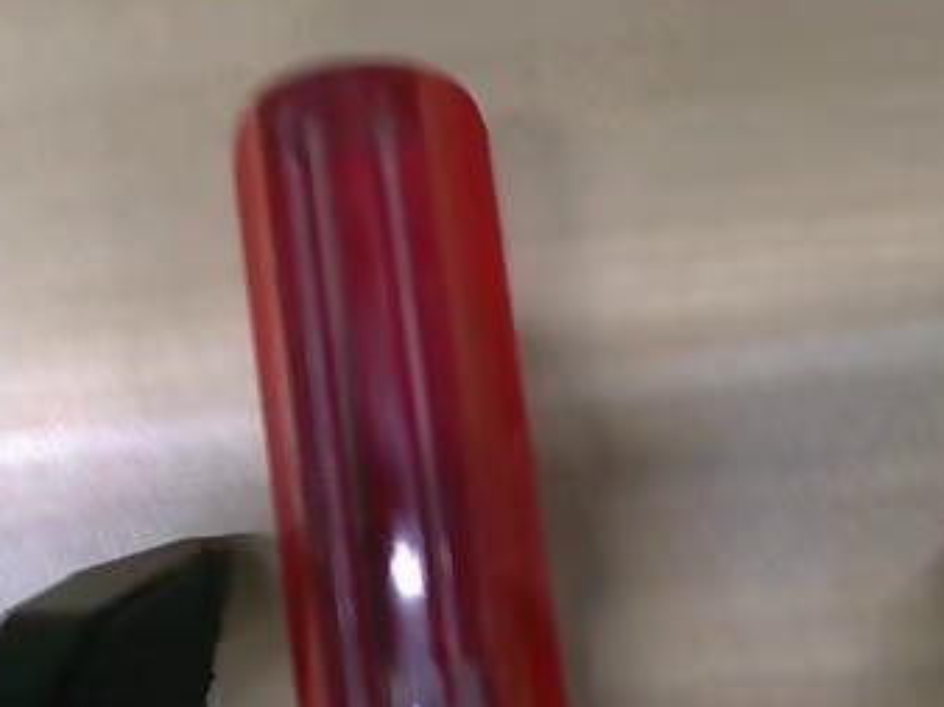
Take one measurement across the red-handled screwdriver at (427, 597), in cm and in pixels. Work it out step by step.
Actual span ≈ 2.3 cm
Endpoints: (285, 616), (551, 581)
Apparent span = √((551 - 285)² + (616 - 581)²) = 268 px
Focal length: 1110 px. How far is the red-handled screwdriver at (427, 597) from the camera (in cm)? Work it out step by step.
Depth = focal length × actual span / apparent span = 1110 × 2.3 / 268 = 9.5 cm
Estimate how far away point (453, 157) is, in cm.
9.4
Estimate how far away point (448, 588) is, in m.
0.09
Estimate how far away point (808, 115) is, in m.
0.11
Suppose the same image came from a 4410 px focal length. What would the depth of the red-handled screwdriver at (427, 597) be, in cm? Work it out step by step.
Depth = focal length × actual span / apparent span = 4410 × 2.3 / 268 = 37.8 cm
